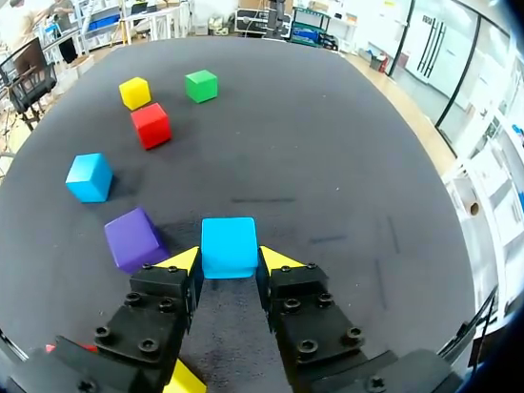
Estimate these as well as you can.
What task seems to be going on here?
The gripper seems to be picking up or placing a block.
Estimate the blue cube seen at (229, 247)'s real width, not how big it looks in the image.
Around 3.0 centimetres, I'd say.
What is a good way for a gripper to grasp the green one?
Line the fingers up with two opposite flat faces and squeeze gently.
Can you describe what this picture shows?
A black two-fingered gripper with yellow tips holds a blue cube over a dark table scattered with colorful cubes, with a cluttered room behind.
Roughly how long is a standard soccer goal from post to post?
It is about 7.3 meters, or 8 yards, wide.
